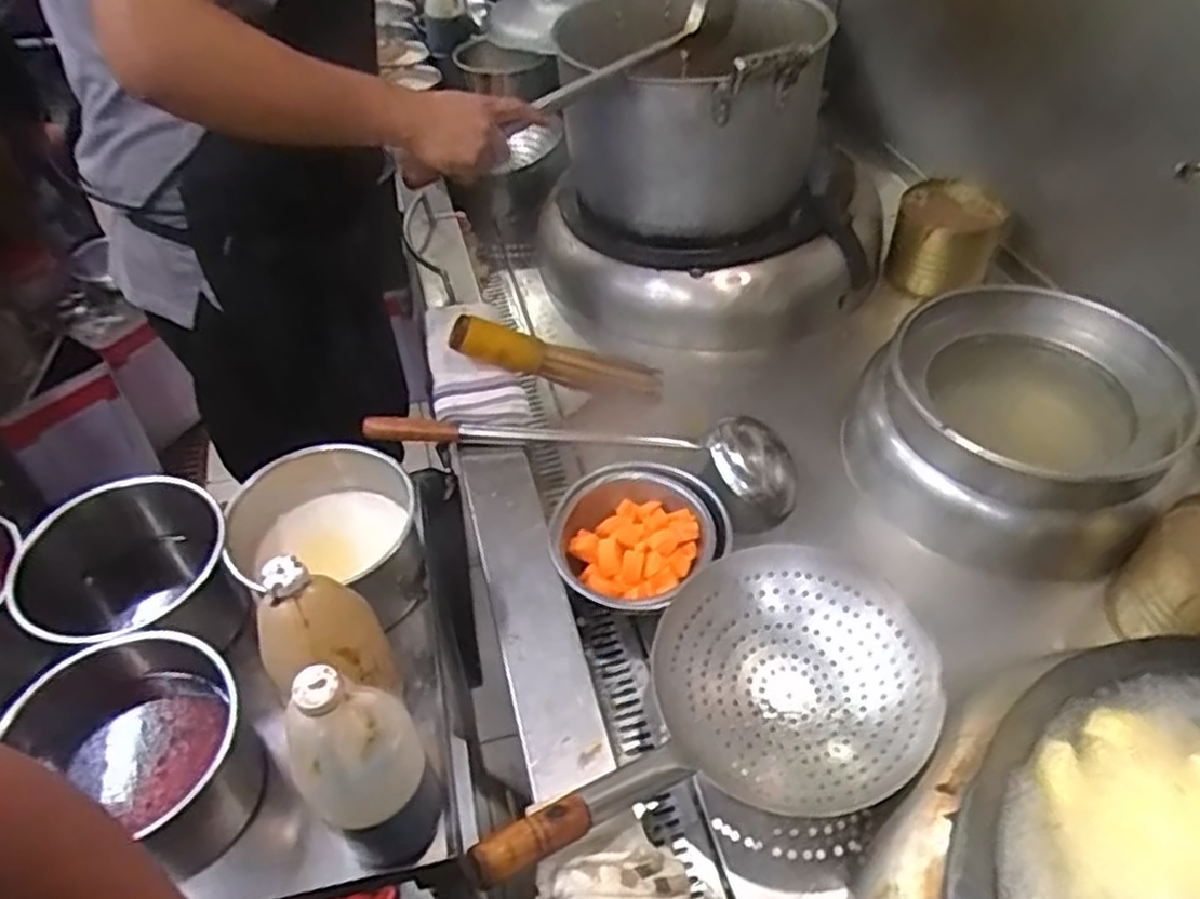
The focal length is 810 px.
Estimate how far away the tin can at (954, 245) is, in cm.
123.0
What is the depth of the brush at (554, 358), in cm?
107.8
